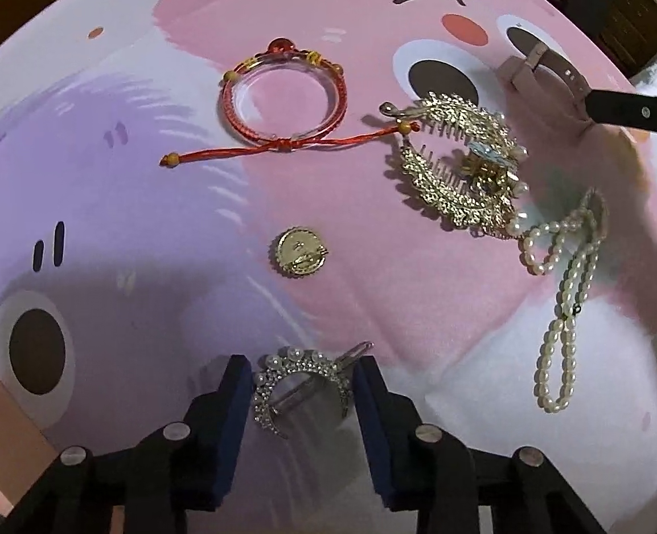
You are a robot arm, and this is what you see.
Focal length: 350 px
**Which is farther out, pixel column 464, row 482 or pixel column 380, row 149?**
Pixel column 380, row 149 is more distant.

**What's the range from the camera to pixel column 294, row 225? (in centimeters)**
Roughly 13.9 cm.

**Can you tell how far pixel column 180, row 137 is from the camera? (in centimeters)**
About 14.5 cm from the camera.

**Could you estimate how far pixel column 526, row 173 is from the camera? (in centimeters)**
Its depth is about 15.6 cm.

**What distance is pixel column 24, row 221 from the camera at? (in centimeters)**
12.9 cm or so.

**How far into the scene is pixel column 291, row 218, counting from the camera? (in centimeters)**
Maybe 13.9 cm.

**What is the direct line distance between pixel column 464, row 482 and pixel column 380, row 149? (in centimeters)**
Estimated: 13.3 cm.

